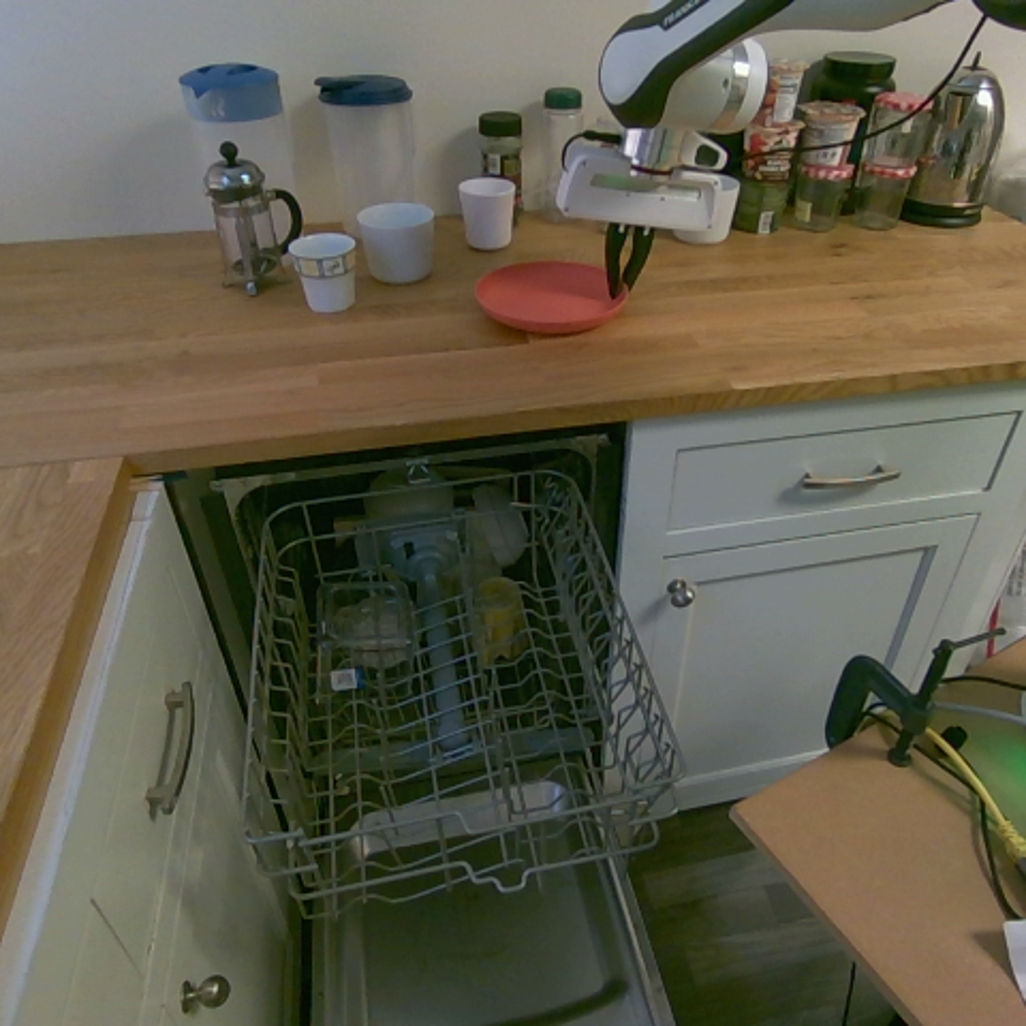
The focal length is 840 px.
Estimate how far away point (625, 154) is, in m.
0.97
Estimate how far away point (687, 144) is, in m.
0.95
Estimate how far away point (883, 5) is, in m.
0.66
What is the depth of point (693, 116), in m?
0.84
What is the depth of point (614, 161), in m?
0.97
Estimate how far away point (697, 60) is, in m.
0.75
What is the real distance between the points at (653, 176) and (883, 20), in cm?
33.1
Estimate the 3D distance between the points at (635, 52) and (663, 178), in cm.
21.4
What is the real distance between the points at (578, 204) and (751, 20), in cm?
32.8
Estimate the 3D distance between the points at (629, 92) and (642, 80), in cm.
1.9
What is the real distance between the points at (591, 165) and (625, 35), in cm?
17.7
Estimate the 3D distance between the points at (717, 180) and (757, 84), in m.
0.16
